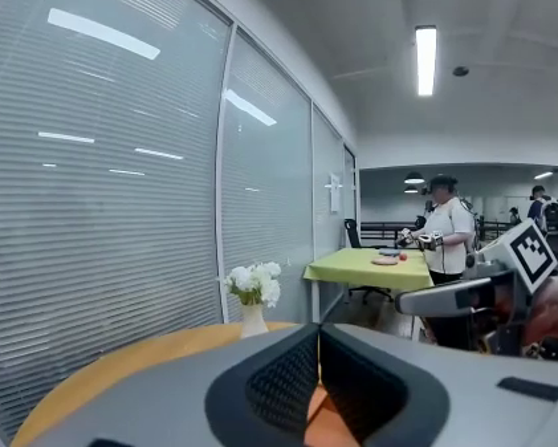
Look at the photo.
The surface at 381,167 and the surface at 354,315 are 9.0 feet apart.
The camera is separated from the surface at 439,93 by 8.5 feet.
The estimated depth of the surface at 354,315 from the camera is 7.1 feet.
Between the surface at 343,145 and the surface at 381,167, the lens is nearest to the surface at 343,145.
The actual distance between the surface at 343,145 and the surface at 439,93 is close to 7.4 feet.
From where the picture was taken, the surface at 297,44 is about 5.3 feet away.
